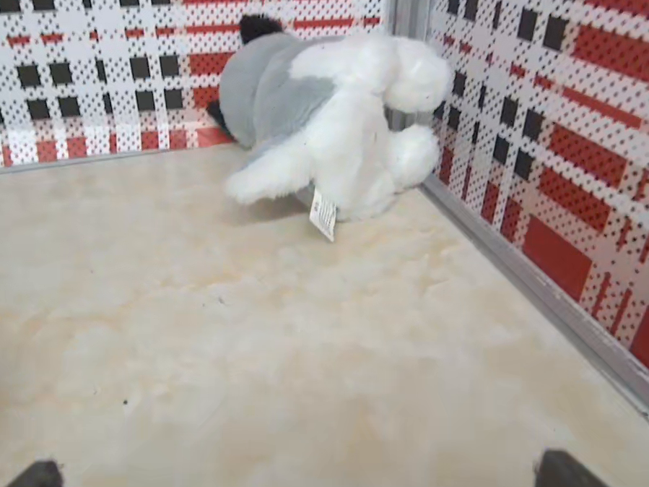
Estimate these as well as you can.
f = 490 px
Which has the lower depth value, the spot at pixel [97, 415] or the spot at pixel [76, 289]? The spot at pixel [97, 415] is in front.
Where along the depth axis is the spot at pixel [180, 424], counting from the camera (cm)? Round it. Estimated at 25 centimetres.
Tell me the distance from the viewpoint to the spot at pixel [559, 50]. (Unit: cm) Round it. 35 centimetres, roughly.
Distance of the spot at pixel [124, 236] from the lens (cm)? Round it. It's roughly 38 centimetres from the lens.
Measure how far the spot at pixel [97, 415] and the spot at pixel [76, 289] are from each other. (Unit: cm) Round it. 11 centimetres
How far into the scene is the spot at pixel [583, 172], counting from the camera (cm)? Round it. Approximately 35 centimetres.
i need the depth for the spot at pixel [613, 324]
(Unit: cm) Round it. Its depth is about 35 centimetres.
